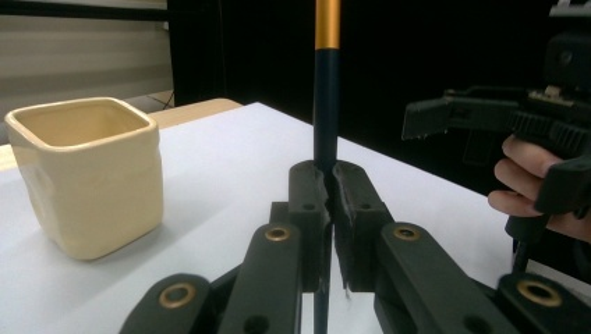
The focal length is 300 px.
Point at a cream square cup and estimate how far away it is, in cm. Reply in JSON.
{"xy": [87, 173], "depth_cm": 20.8}
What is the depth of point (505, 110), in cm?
19.8
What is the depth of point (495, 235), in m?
0.385
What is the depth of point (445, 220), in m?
0.394
